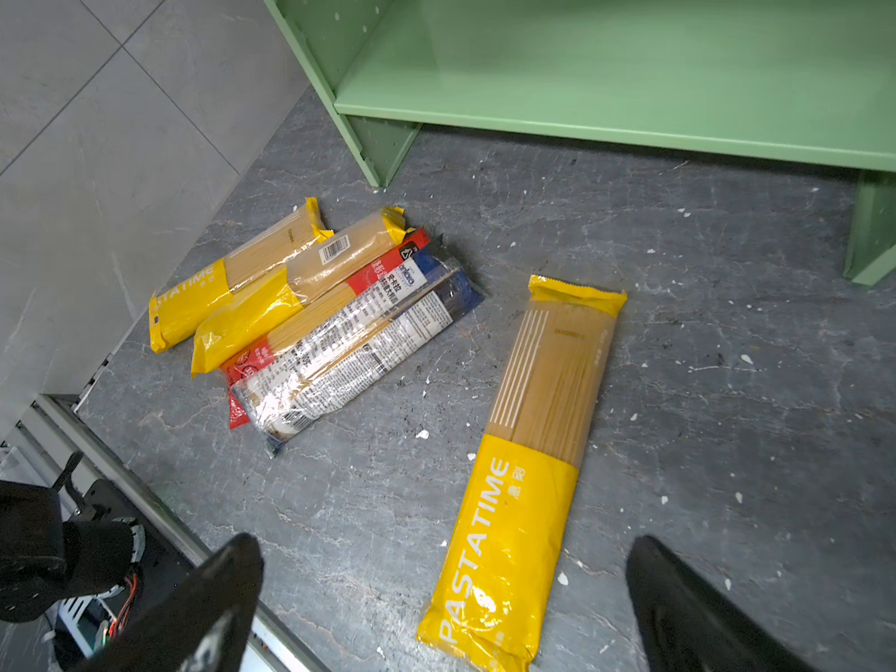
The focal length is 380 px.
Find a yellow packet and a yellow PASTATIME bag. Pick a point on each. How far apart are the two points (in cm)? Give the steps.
Yellow packet: at (482, 621), depth ~ 27.0 cm
Yellow PASTATIME bag: at (269, 302), depth ~ 43.7 cm
Difference in the image plane ~ 32.5 cm
Depth difference = 43.7 - 27.0 = 16.7 cm
Total distance = sqrt(difference in the image plane**2 + depth difference**2) = sqrt(32.5**2 + 16.7**2) = 36.5 cm
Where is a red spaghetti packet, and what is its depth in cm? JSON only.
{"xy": [254, 358], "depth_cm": 41.6}
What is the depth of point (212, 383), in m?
0.47
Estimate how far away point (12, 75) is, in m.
0.44
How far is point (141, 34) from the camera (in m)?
0.53
